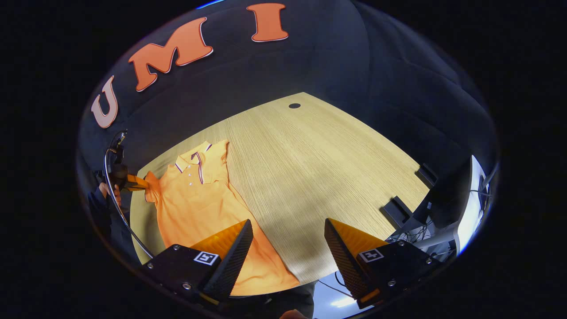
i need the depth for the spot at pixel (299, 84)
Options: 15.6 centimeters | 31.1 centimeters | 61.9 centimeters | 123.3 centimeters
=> 61.9 centimeters
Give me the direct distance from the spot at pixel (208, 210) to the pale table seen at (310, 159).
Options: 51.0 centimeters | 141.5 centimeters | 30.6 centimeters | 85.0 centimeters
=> 30.6 centimeters
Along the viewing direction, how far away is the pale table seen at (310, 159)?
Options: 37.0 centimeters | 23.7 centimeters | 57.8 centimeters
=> 37.0 centimeters
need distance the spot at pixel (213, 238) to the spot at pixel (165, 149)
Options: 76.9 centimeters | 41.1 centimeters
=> 76.9 centimeters
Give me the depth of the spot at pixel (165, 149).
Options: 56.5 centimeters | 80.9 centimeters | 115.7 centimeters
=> 56.5 centimeters
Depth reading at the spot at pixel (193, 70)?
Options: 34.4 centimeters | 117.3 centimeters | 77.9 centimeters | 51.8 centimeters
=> 34.4 centimeters
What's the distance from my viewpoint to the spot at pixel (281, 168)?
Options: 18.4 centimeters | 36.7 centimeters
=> 36.7 centimeters
